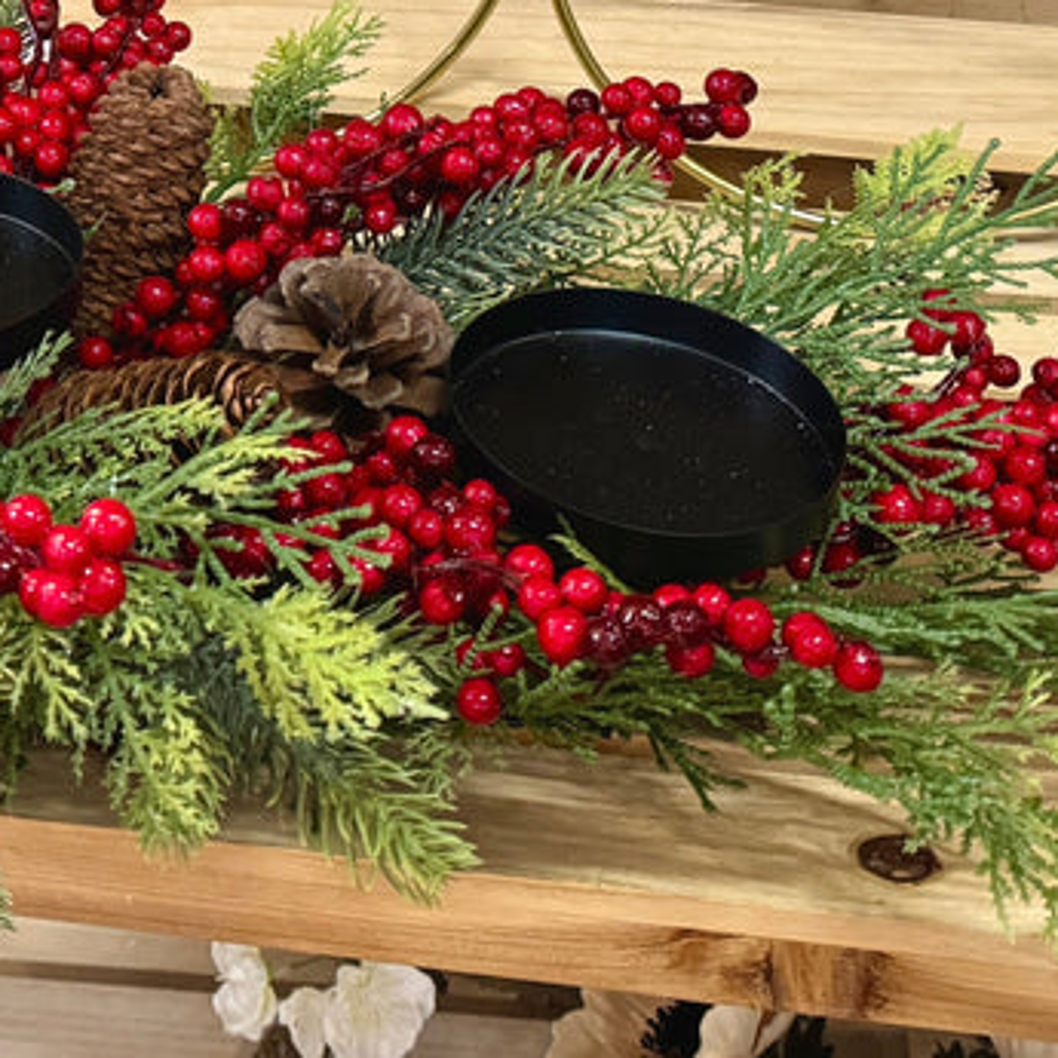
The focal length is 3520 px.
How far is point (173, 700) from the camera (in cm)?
86.0
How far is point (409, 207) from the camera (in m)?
1.020
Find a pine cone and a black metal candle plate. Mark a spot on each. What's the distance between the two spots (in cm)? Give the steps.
Pine cone: pixel (136, 185), depth ≈ 99.6 cm
Black metal candle plate: pixel (648, 430), depth ≈ 92.7 cm
Offset in the image plane ≈ 15.0 cm
Depth offset = 99.6 - 92.7 = 6.9 cm
Distance = √(offset in the image plane² + depth offset²) = √(15.0² + 6.9²) = 16.5 cm
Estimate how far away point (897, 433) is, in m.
0.950
